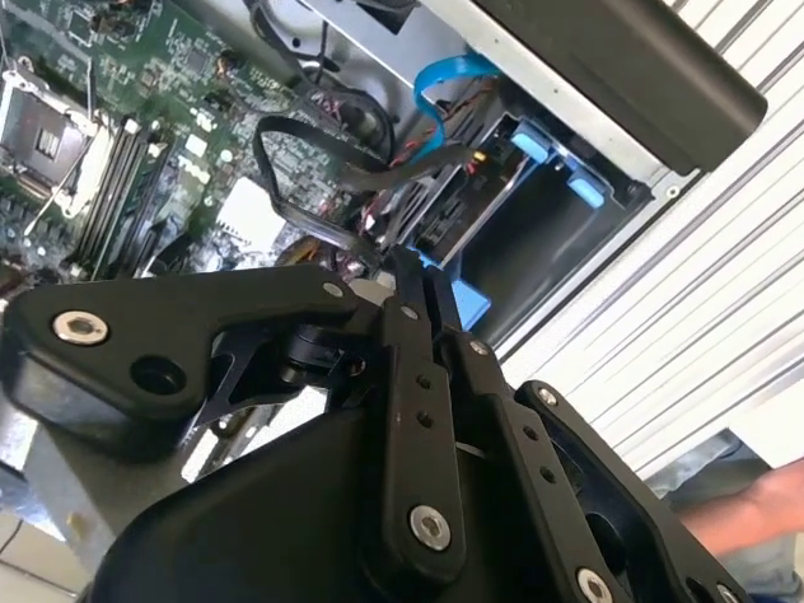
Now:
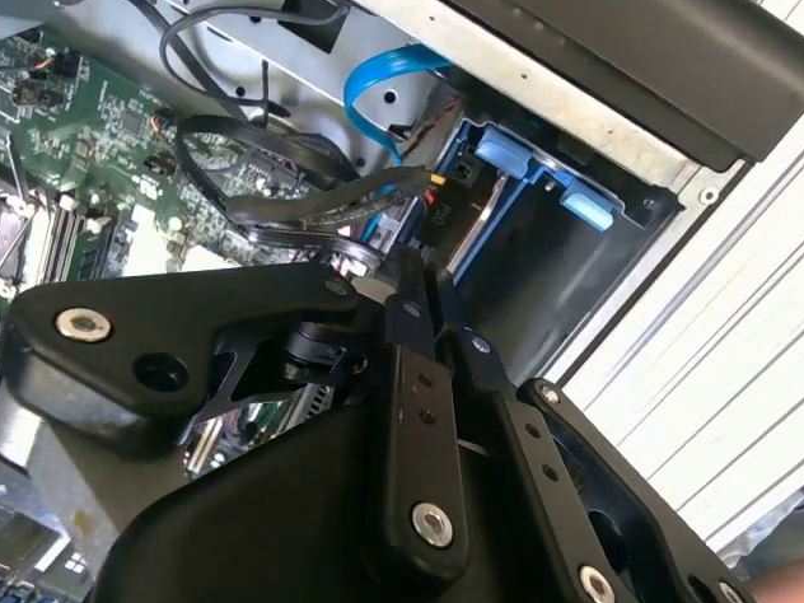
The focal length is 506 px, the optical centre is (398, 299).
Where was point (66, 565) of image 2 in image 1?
hidden
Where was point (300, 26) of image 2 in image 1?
[376, 10]
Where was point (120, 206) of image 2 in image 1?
[176, 134]
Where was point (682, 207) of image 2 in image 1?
[653, 198]
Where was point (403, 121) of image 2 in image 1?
[447, 97]
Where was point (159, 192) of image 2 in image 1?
[214, 126]
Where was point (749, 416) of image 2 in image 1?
[690, 370]
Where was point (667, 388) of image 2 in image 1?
[627, 340]
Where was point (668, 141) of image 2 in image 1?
[650, 150]
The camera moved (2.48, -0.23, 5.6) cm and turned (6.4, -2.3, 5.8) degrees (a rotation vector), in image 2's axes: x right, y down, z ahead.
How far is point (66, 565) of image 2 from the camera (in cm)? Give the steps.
Match in image 1: hidden, so can't triangulate
Depth ≈ 33.5 cm
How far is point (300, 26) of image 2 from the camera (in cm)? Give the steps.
Match in image 1: (376, 10)
Lens distortion: small
With the camera's turn undone = (376, 10) rotated by (-6.4, 2.3, -5.8) degrees = (372, 84)
Parallax in x = 372 - 300 = 72 px
Pixels from centre = 372 - 398 = -26 px
Depth = (focal length * move right - pixels from centre * move ahead) / parallax = (506 * 2.48 - (-26) * 5.6) / 72 = (1254.88 - (-145.6)) / 72 = 1400.48 / 72 = 19.5 cm
